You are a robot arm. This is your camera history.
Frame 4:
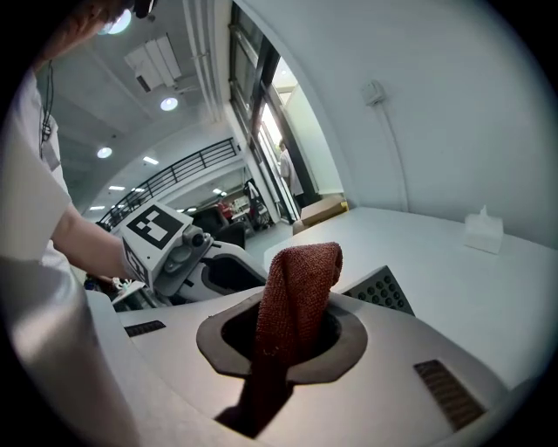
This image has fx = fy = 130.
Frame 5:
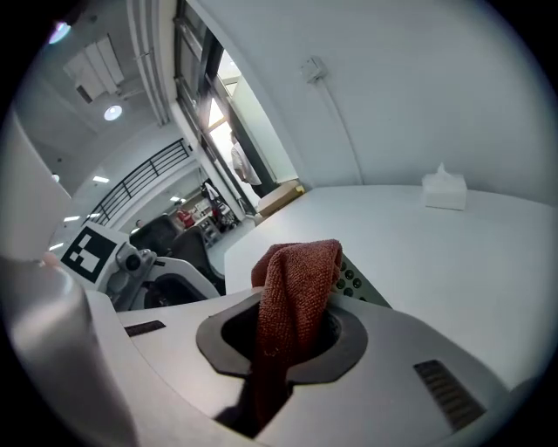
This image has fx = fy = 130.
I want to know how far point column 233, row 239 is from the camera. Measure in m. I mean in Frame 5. Looks like 2.88 m.
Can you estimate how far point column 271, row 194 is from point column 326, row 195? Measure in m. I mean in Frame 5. About 0.40 m apart.
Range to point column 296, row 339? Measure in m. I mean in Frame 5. 0.06 m.
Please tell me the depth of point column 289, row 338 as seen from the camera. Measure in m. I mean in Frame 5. Depth: 0.06 m.
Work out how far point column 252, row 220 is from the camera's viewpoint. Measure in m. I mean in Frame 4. Roughly 3.84 m.
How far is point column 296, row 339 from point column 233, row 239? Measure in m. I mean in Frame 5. approx 3.07 m
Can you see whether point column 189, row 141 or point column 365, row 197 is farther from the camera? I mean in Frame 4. It would be point column 189, row 141.
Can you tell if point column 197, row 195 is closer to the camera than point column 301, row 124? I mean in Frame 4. No
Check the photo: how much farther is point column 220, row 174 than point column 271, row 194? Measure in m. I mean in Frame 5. Roughly 2.54 m farther from the camera.
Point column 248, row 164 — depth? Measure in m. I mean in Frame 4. Maybe 3.69 m.
